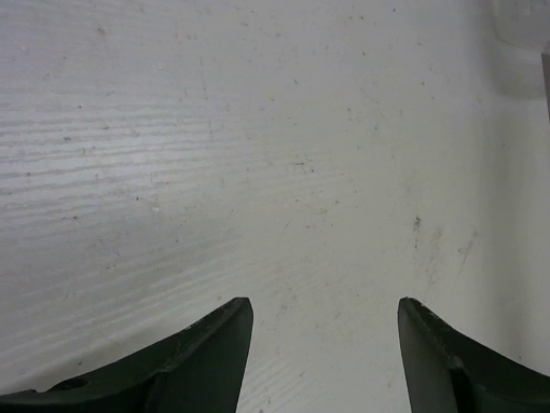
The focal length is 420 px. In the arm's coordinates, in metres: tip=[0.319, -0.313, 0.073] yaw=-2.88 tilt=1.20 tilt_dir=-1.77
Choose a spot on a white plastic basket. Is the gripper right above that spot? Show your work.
White plastic basket: pixel (544, 24)
Where the gripper would land: (227, 308)
Offset right in the picture: about 0.304 m
Offset up in the picture: about 0.268 m
Picture right, in the arm's axes = (cos(yaw), sin(yaw)) = (cos(-2.88), sin(-2.88)) = (-0.966, -0.259)
Picture up, in the arm's axes = (-sin(yaw), cos(yaw)) = (0.259, -0.966)
Move = offset right * picture right + offset up * picture up = 0.304 * (-0.966, -0.259) + 0.268 * (0.259, -0.966) = (-0.224, -0.338) m
Target = tip + move = (0.319, -0.313) + (-0.224, -0.338) = (0.095, -0.651) m
Distance to move = sqrt((-0.224)^2 + (-0.338)^2) = 0.405 m
Lined up (within 0.02 m)? 0.405 >= 0.02, so no
